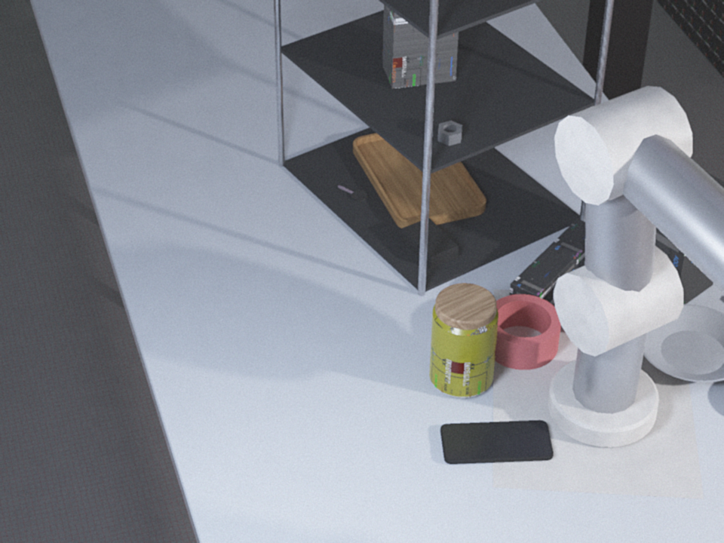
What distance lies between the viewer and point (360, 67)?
2.388 metres

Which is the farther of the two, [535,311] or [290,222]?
[290,222]

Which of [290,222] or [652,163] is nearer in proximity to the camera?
[652,163]

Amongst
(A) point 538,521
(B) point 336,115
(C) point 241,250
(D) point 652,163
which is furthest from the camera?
(B) point 336,115

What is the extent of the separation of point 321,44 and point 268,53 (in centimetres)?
39.8

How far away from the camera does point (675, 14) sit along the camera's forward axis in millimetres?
4578

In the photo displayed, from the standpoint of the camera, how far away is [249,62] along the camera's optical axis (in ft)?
9.166

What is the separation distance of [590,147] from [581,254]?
0.506 meters

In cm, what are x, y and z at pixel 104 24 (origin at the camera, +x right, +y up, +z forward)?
(-46.1, 44.2, 288.5)

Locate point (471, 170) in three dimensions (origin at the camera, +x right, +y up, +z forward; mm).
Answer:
(174, 161, 2554)

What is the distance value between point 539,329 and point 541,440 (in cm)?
21.8

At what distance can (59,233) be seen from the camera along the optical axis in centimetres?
384.3

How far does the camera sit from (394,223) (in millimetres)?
2449

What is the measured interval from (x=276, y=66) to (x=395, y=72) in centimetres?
21.5

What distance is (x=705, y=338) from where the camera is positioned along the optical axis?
2.261m

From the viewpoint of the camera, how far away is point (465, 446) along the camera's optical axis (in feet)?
6.872

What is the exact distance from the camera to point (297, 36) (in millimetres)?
2860

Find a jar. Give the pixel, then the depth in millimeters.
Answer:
(463, 340), 2098 millimeters
